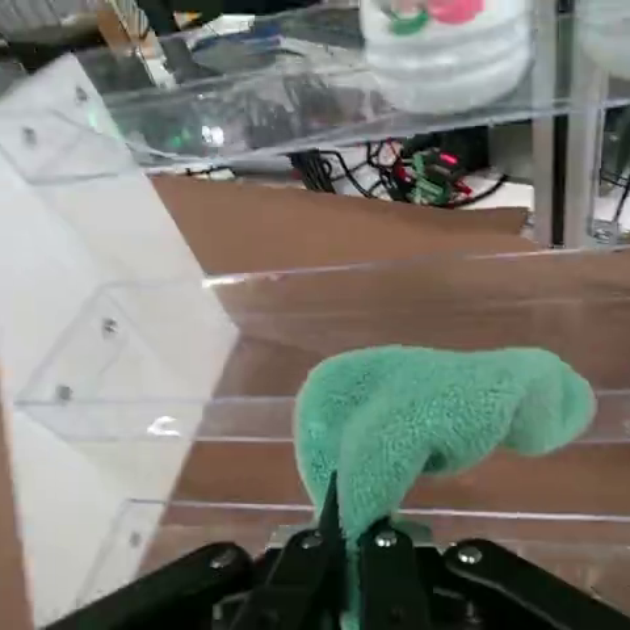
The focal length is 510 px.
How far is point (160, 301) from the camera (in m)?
0.319
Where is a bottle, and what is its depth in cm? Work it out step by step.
Position in the image: (439, 55)
Edge pixels: (366, 57), (532, 57)
Span in the image = 532 - 366 = 166 px
Physical span: about 6.2 cm
Distance = focal length * physical span / span in the image = 510 * 6.2 / 166 = 19.0 cm
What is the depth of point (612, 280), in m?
0.370
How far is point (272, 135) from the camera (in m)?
0.207
